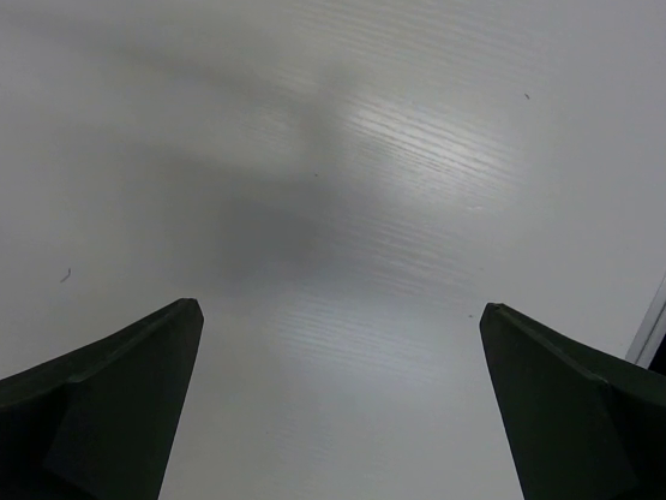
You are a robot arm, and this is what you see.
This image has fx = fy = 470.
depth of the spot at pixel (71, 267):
284 millimetres.
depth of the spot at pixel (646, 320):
304 millimetres.
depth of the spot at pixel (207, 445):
321 millimetres.
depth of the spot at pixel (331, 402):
314 millimetres.
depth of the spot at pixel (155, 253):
283 millimetres.
